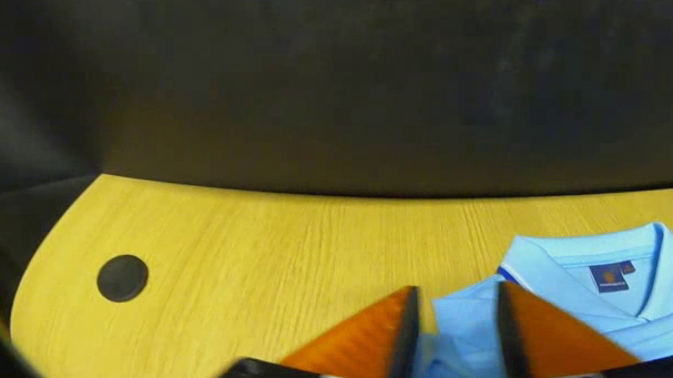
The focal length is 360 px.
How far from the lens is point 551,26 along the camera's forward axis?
17.0 centimetres

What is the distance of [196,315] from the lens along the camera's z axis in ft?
0.647

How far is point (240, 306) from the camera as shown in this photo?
0.665ft

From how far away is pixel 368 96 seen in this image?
22.9 cm

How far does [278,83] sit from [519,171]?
19.7cm

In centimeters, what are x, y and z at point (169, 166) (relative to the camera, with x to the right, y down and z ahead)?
(-15.9, -1.7, 30.6)

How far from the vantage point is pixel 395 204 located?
268 millimetres

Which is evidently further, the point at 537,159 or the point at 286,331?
the point at 537,159

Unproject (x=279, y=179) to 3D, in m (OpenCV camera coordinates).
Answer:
(-0.047, -0.008, 0.291)

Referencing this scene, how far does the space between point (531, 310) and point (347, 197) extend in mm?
190

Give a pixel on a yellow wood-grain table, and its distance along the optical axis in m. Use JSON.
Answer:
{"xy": [247, 278], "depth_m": 0.220}

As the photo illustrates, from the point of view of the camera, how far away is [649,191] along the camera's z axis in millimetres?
236

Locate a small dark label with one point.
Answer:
(610, 276)

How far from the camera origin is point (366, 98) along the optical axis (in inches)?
9.05

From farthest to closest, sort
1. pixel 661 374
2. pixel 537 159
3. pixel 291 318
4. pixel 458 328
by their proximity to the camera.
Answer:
pixel 537 159
pixel 291 318
pixel 458 328
pixel 661 374

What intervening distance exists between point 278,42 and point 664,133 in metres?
0.321

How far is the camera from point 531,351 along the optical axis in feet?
0.263

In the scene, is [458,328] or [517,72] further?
[517,72]

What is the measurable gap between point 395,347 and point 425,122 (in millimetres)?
181
